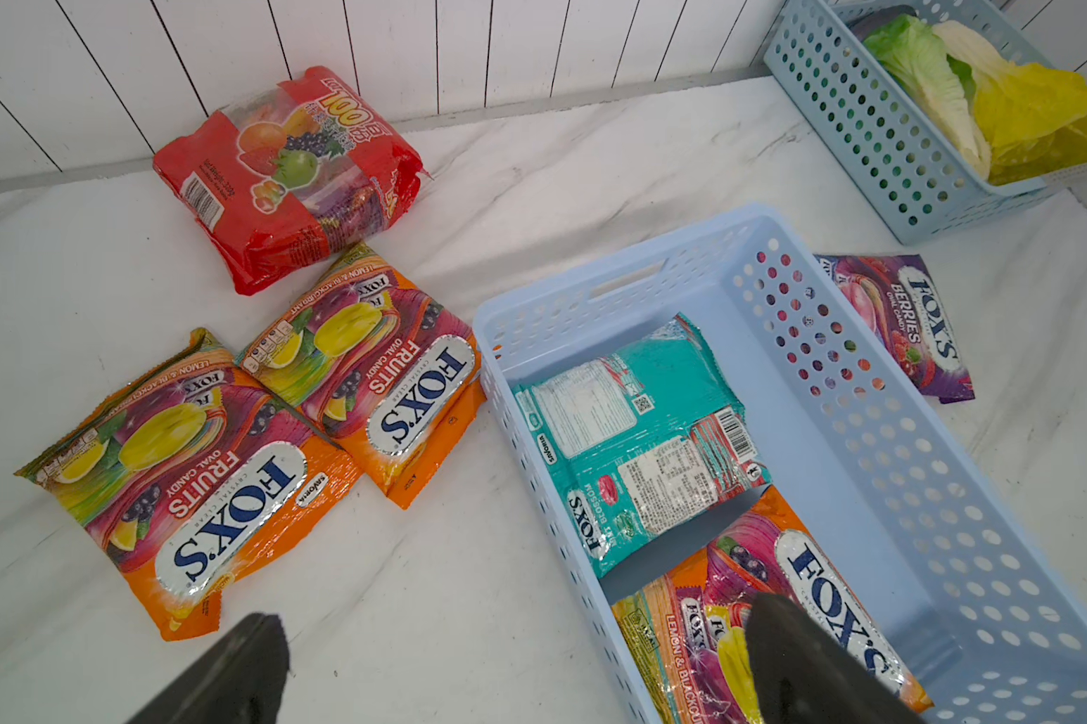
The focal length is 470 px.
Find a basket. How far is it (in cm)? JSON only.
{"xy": [1021, 670], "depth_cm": 28.1}
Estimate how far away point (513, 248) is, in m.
0.419
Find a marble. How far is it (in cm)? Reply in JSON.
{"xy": [449, 679], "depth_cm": 29.0}
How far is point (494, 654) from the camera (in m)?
0.298
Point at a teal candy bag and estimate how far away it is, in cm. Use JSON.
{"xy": [637, 427], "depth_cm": 32.4}
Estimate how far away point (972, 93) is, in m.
0.431
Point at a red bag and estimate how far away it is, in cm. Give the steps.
Pixel: (294, 172)
Opposite edges: (209, 231), (379, 117)
Apparent size = sqrt((379 - 209)^2 + (231 - 117)^2) = 205 px
True size ≈ 15.0 cm
Depth = focal length * true size / apparent size = 470 * 15.0 / 205 = 34.4 cm
